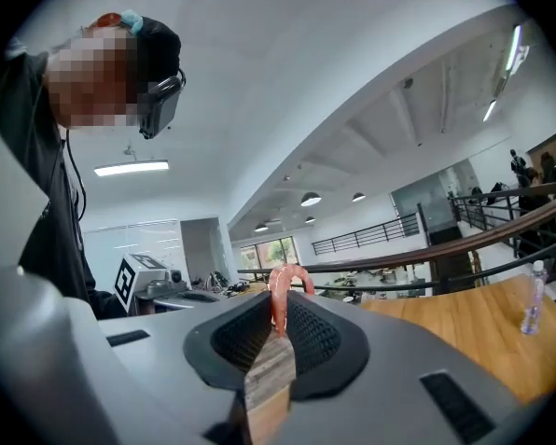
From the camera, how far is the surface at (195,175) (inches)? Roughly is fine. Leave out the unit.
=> 112
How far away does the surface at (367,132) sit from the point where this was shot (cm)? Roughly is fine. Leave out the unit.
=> 295
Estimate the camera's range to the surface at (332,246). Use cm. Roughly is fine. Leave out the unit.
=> 643
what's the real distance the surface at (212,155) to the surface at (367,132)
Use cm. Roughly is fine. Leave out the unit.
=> 375
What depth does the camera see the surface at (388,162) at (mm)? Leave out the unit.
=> 3977
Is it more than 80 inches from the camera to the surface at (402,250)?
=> yes
